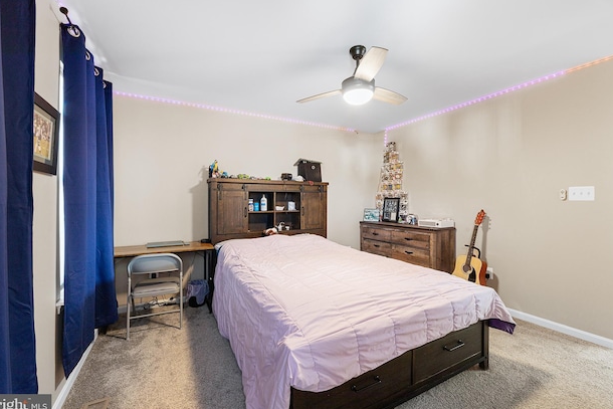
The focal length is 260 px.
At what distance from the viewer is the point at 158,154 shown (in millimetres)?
3172

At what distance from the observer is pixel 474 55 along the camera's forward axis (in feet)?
7.44

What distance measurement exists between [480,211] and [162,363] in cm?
358

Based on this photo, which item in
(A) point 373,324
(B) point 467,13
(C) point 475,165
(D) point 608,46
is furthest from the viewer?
(C) point 475,165

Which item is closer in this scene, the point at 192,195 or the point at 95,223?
the point at 95,223

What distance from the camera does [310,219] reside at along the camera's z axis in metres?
3.83

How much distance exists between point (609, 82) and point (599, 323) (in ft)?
6.97

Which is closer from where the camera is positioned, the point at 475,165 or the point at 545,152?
the point at 545,152

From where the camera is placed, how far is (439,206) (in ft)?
12.1

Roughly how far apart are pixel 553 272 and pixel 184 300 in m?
4.05

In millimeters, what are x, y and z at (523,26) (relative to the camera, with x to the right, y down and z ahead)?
(1562, -1286, 1900)

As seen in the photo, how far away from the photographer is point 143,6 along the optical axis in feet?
5.56

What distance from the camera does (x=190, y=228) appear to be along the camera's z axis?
3357mm

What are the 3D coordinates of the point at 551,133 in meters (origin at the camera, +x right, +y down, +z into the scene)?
(2.47, -0.72, 2.67)

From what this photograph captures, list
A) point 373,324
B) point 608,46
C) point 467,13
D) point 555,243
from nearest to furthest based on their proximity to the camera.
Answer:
point 373,324
point 467,13
point 608,46
point 555,243

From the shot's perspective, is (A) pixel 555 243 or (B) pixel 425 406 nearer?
(B) pixel 425 406

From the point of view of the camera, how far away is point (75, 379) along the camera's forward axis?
1.82 metres

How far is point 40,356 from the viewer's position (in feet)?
4.53

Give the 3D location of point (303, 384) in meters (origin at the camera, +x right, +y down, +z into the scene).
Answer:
(-0.01, 0.77, 1.12)

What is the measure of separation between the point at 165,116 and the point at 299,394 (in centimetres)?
328

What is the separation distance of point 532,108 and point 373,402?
3214 millimetres

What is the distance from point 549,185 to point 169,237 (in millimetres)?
4238

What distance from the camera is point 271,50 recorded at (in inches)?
85.8
